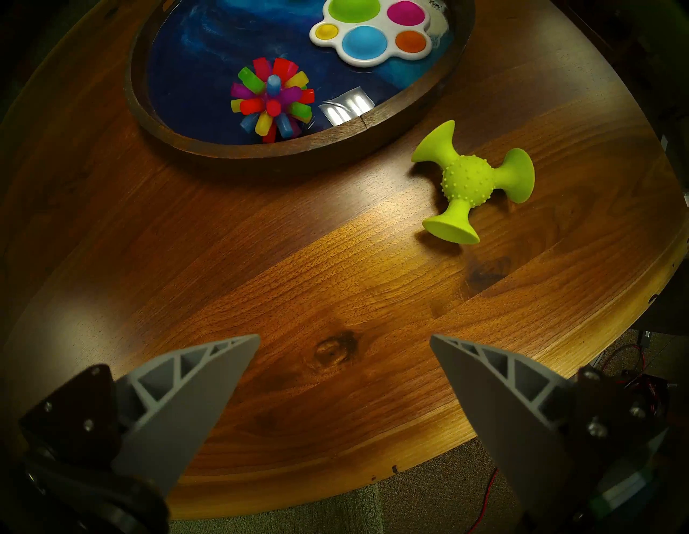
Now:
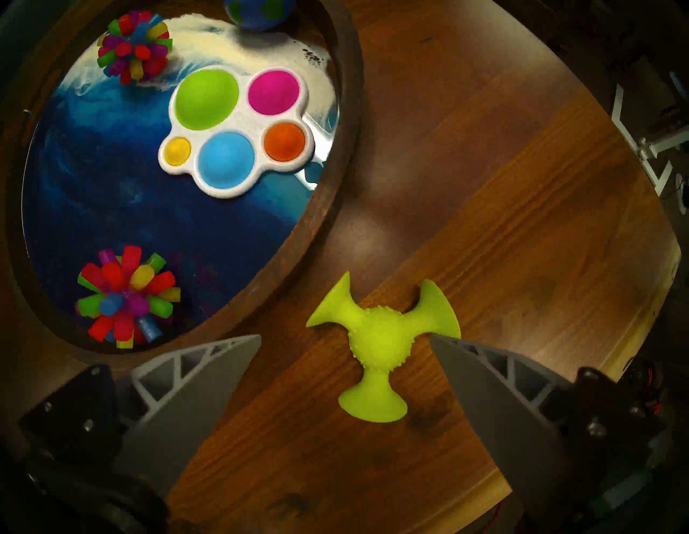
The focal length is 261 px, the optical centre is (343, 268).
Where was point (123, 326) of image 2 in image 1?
[274, 105]
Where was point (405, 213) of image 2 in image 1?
[490, 111]
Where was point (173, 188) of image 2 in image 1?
[316, 54]
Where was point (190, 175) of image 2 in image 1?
[333, 47]
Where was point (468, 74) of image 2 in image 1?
[539, 44]
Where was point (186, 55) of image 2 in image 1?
out of view
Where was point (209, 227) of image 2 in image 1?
[339, 83]
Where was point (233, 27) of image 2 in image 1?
out of view
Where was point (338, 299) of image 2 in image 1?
[441, 138]
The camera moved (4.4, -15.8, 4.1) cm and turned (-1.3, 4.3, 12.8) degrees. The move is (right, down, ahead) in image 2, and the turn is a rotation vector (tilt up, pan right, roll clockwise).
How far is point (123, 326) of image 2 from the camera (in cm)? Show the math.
In image 1: (274, 105)
Lens distortion: too large to triangulate
Depth by eye ≈ 15.1 cm
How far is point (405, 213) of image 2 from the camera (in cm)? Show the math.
In image 1: (490, 111)
Lens distortion: too large to triangulate
Depth by eye ≈ 22.0 cm
